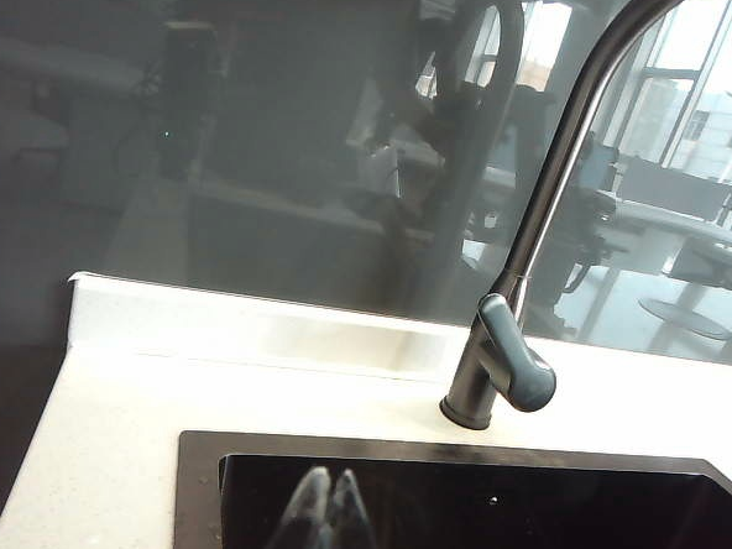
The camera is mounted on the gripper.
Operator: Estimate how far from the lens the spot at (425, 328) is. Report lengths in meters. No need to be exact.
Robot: 0.54 meters
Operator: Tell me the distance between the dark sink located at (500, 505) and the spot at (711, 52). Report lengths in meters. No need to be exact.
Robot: 0.47 meters
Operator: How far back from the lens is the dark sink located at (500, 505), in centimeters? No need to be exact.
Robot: 45 centimeters
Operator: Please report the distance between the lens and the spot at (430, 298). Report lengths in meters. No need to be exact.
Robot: 0.55 meters
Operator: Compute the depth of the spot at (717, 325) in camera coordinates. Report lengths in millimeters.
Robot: 681 millimeters
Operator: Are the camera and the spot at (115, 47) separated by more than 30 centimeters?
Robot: yes
